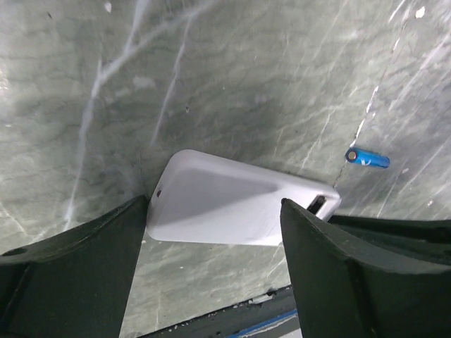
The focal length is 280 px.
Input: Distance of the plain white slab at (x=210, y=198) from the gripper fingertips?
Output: 0.4 centimetres
